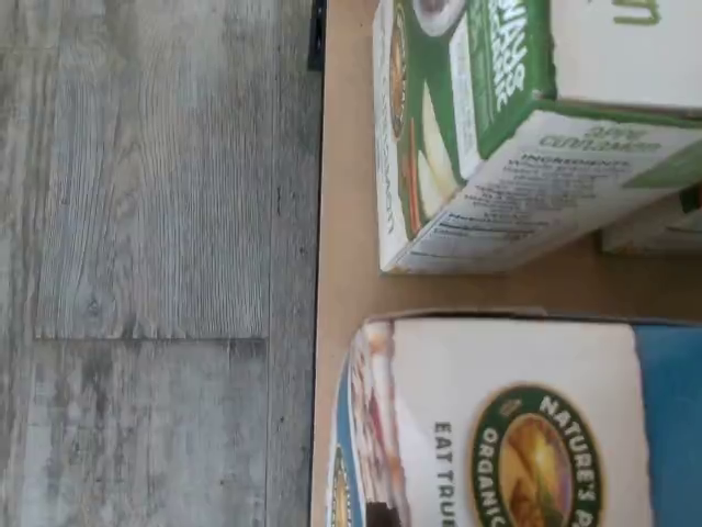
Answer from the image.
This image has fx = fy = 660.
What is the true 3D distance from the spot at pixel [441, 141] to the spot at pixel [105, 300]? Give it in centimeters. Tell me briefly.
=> That's roughly 26.7 cm.
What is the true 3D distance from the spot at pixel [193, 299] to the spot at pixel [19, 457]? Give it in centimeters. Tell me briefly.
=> That's roughly 12.7 cm.
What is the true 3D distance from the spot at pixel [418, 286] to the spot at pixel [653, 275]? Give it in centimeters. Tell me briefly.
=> That's roughly 11.7 cm.
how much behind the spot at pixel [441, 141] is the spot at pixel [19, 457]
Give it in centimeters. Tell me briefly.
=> Approximately 18.0 cm.
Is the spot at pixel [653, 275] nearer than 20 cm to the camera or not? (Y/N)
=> N
